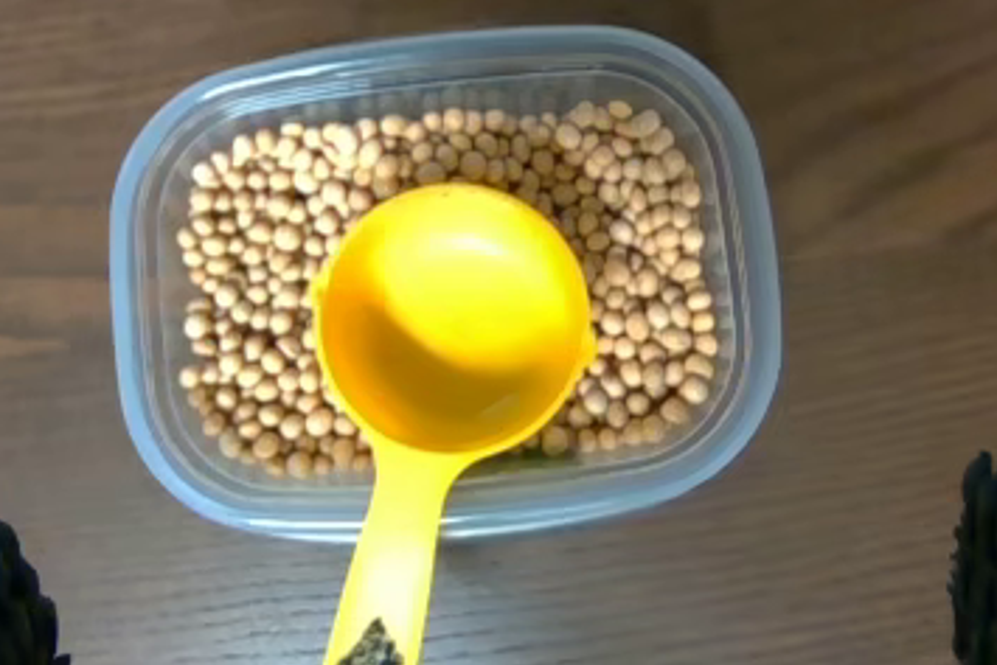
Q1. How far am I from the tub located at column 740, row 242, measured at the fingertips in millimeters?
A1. 143 mm

